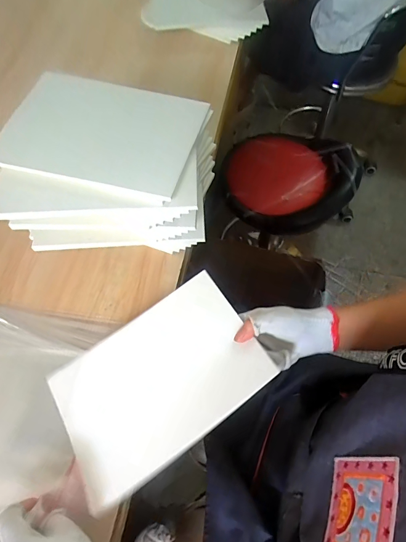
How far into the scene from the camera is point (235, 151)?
1.123 meters

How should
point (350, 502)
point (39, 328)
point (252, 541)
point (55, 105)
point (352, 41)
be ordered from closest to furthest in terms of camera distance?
1. point (350, 502)
2. point (252, 541)
3. point (39, 328)
4. point (55, 105)
5. point (352, 41)

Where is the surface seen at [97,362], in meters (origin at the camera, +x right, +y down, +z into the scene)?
(-0.141, 0.126, 0.483)

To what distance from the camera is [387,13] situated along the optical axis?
0.852 meters

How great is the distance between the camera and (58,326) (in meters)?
0.530

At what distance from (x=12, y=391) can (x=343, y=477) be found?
16.96 inches

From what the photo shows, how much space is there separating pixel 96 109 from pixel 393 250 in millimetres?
1548

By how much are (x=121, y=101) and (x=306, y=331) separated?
17.71 inches

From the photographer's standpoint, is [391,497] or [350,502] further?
[350,502]

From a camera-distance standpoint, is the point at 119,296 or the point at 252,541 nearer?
the point at 252,541

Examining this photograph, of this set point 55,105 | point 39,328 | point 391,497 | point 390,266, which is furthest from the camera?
point 390,266

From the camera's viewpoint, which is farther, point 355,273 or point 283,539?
point 355,273

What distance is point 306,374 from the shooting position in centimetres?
51.1

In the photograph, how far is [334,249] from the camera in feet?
5.180

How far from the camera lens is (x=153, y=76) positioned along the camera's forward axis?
96.9 centimetres

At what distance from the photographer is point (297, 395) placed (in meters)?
0.509

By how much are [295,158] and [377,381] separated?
875 mm

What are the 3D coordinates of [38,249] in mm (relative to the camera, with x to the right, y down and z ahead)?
(-244, -30, 560)

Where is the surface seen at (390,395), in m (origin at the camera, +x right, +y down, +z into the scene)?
(0.154, 0.103, 0.266)

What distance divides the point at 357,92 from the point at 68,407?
122.9 centimetres

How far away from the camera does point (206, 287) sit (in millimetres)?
483

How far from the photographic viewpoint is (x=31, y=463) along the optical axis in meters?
0.449

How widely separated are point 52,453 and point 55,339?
15.1 cm
